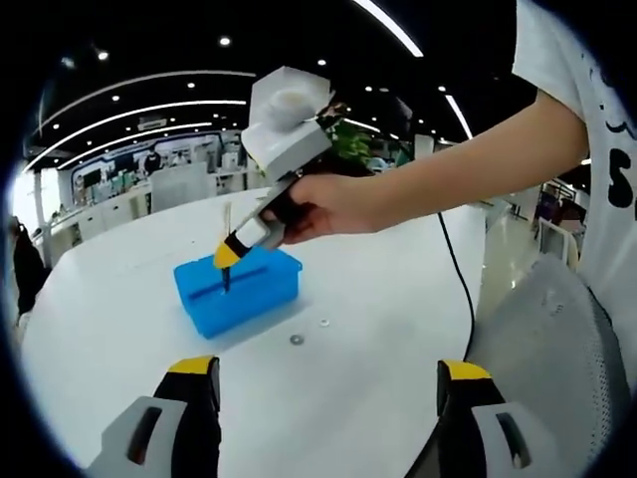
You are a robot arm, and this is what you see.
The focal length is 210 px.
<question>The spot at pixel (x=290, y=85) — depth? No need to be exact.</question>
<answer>roughly 2.49 metres</answer>
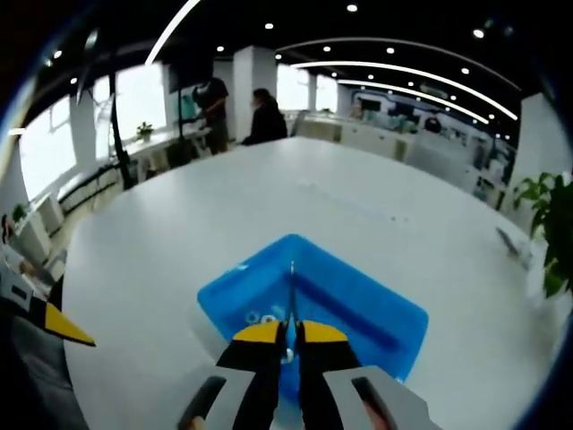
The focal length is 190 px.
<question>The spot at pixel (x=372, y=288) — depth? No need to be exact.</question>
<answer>roughly 0.16 metres</answer>
